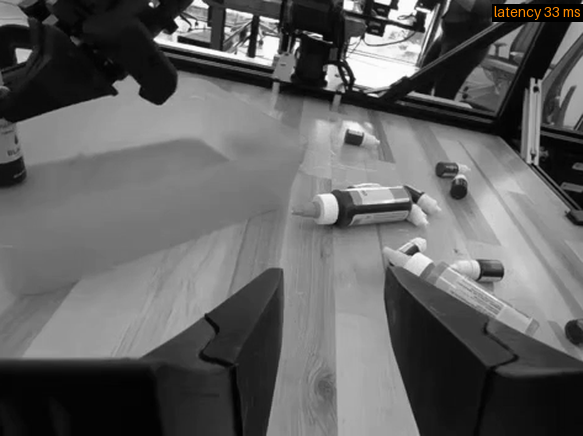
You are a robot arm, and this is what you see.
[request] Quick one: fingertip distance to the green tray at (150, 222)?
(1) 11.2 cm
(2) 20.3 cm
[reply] (2) 20.3 cm
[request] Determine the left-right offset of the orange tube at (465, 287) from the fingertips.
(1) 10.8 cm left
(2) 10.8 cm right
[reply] (2) 10.8 cm right
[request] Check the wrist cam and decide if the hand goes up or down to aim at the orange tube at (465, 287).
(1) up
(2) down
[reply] (2) down
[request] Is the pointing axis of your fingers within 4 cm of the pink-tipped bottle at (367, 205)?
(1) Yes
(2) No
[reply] (2) No
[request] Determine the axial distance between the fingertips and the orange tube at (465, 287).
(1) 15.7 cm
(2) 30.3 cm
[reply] (1) 15.7 cm
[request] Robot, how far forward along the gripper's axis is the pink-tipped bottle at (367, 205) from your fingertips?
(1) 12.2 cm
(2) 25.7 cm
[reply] (2) 25.7 cm
